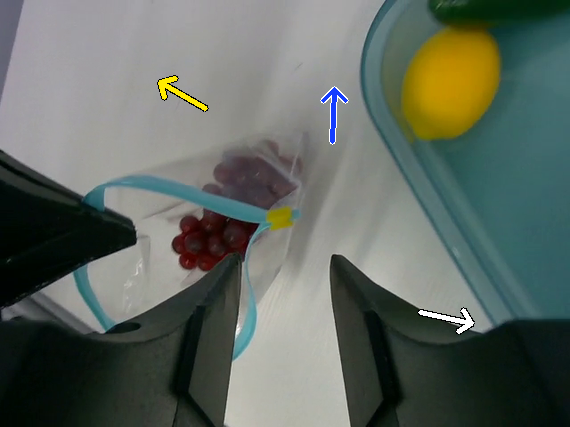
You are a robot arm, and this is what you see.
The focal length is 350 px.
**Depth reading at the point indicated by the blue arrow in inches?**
13.4 inches

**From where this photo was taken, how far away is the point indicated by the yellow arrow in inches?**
16.5 inches

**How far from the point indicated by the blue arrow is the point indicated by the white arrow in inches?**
9.7 inches

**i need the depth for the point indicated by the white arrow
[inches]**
11.7 inches

